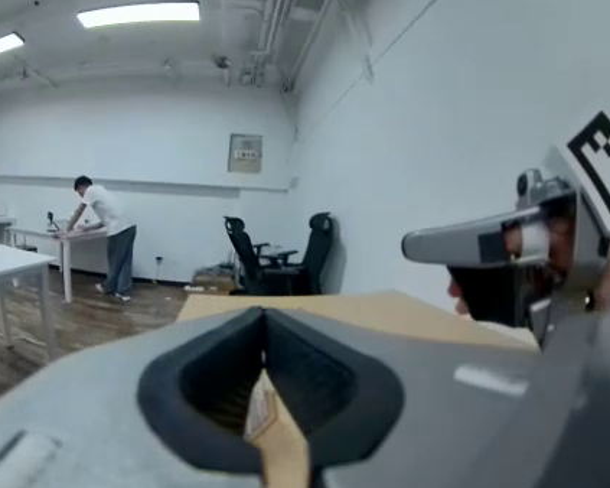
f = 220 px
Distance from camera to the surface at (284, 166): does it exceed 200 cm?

Yes.

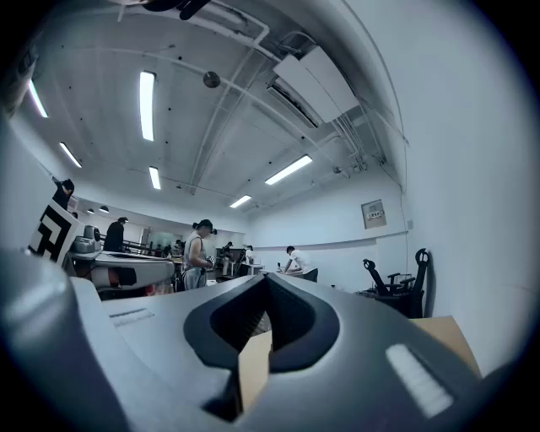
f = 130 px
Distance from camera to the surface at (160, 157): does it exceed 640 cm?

No.

